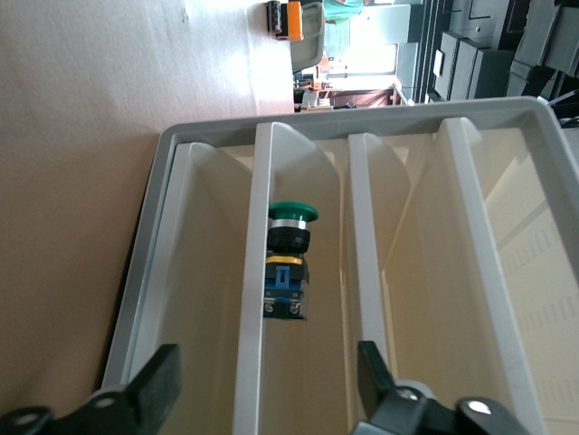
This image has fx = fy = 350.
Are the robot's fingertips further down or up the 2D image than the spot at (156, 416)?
up
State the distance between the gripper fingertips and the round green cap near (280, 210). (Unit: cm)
10.4 centimetres
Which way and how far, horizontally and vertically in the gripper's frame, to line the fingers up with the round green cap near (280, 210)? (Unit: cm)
right by 0.2 centimetres, up by 6.3 centimetres
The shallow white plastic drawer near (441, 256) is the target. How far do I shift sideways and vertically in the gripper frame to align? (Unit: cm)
right by 12.0 centimetres, up by 2.8 centimetres
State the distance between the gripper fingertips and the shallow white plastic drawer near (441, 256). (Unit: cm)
15.8 centimetres
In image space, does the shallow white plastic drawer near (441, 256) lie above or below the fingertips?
above
